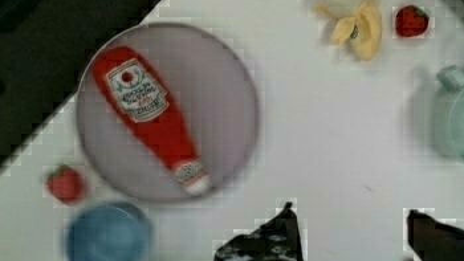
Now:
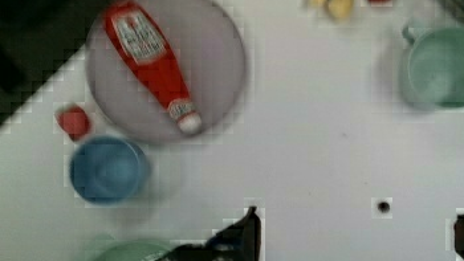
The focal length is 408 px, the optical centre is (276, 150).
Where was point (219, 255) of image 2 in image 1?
on the gripper
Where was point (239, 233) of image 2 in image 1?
on the gripper
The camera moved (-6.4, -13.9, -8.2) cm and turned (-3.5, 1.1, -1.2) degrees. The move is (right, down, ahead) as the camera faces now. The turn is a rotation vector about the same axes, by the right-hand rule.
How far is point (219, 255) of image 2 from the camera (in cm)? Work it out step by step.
Same point in image 1: it moves with the camera, so can't triangulate
Depth: about 11.6 cm
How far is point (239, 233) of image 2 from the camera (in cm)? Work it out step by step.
Same point in image 1: it moves with the camera, so can't triangulate
Depth: about 13.2 cm
